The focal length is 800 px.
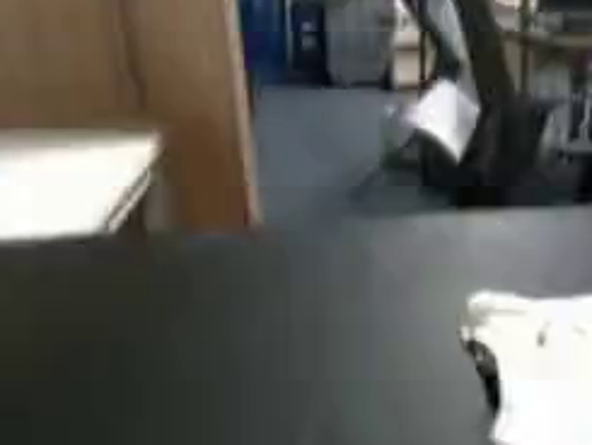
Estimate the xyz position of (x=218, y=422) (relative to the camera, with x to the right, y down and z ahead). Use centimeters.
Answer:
(-4.2, 11.1, 44.1)

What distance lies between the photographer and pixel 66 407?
0.473 metres

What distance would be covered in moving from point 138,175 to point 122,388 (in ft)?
1.886

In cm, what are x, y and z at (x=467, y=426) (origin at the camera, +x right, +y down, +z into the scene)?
(9.1, 10.8, 40.7)

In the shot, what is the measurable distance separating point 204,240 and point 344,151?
3721 millimetres

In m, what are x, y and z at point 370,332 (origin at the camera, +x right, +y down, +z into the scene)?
(0.051, 0.073, 0.522)

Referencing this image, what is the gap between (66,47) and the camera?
1.433 m

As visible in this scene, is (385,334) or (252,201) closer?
(385,334)

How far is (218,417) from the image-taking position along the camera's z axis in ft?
1.463

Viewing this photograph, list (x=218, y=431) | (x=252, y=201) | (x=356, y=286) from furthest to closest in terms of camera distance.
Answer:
1. (x=252, y=201)
2. (x=356, y=286)
3. (x=218, y=431)

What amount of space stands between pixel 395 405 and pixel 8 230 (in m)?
0.532

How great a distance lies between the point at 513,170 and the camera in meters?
1.773

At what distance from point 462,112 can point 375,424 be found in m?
3.241

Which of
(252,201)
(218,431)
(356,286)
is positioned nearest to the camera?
(218,431)

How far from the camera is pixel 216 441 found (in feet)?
1.387

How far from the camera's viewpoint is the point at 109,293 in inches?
24.79

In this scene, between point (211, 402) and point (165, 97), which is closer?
point (211, 402)

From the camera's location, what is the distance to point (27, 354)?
544 millimetres

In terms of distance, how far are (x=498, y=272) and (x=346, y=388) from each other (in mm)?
191

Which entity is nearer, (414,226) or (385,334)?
(385,334)

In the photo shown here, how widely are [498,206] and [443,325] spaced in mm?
1368

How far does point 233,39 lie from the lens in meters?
1.138

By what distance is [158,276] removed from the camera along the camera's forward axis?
2.143 ft
